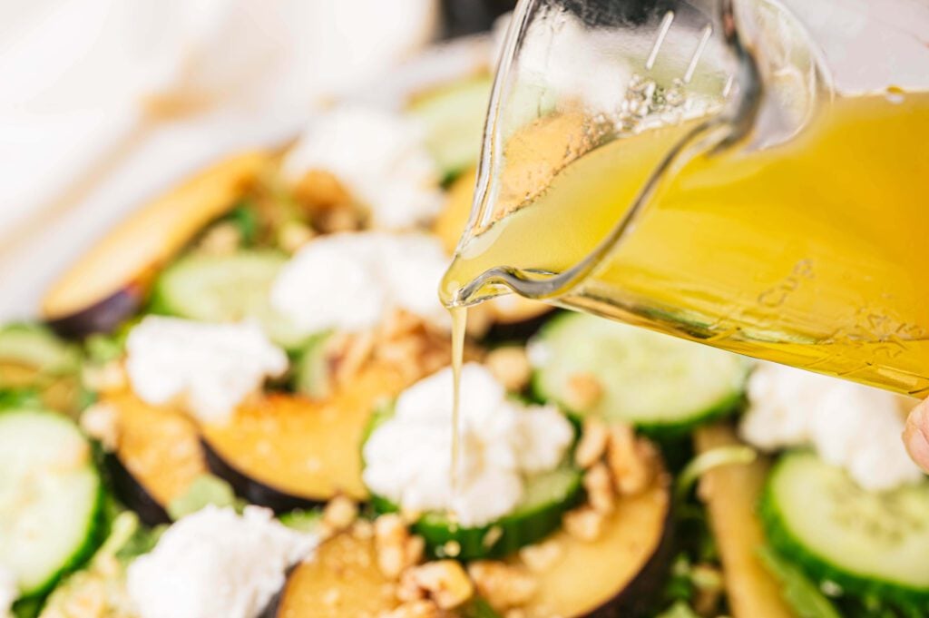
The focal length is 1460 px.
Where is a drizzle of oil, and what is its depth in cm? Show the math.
Location: (455, 390)
Endpoints: (454, 526), (459, 307)
Span in the image = sqrt((459 - 454)**2 + (526 - 307)**2) = 219 px
Actual span ~ 3.6 cm
Distance from the camera = focal length * actual span / span in the image = 1460 * 3.6 / 219 = 24.0 cm
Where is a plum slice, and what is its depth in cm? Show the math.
Location: (144, 249)
Endpoints: (51, 325), (263, 152)
Span in the image = sqrt((263 - 51)**2 + (325 - 152)**2) = 274 px
Actual span ~ 6.0 cm
Distance from the camera = focal length * actual span / span in the image = 1460 * 6.0 / 274 = 32.0 cm
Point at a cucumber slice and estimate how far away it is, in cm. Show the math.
Location: (635, 375)
Endpoints: (530, 350), (741, 397)
Span in the image = sqrt((741 - 530)**2 + (397 - 350)**2) = 216 px
Actual span ~ 4.2 cm
Distance from the camera = focal length * actual span / span in the image = 1460 * 4.2 / 216 = 28.4 cm
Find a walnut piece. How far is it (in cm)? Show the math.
Location: (630, 460)
Endpoints: (620, 425), (639, 493)
Span in the image = sqrt((639 - 620)**2 + (493 - 425)**2) = 71 px
Actual span ~ 1.3 cm
Distance from the camera = focal length * actual span / span in the image = 1460 * 1.3 / 71 = 26.7 cm
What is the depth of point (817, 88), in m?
0.211
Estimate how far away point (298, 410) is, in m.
0.285
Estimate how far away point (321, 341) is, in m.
0.301
